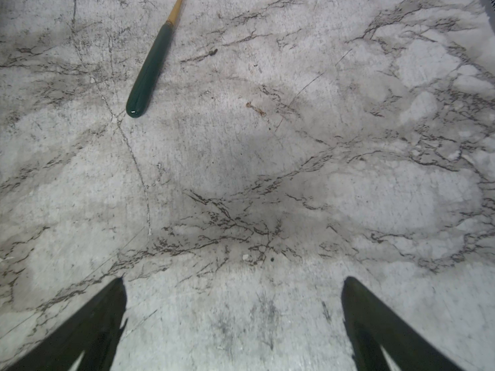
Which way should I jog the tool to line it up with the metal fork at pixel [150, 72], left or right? left
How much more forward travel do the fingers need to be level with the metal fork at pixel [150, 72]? 140 mm
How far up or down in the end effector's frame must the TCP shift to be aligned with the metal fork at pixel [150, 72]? up 69 mm
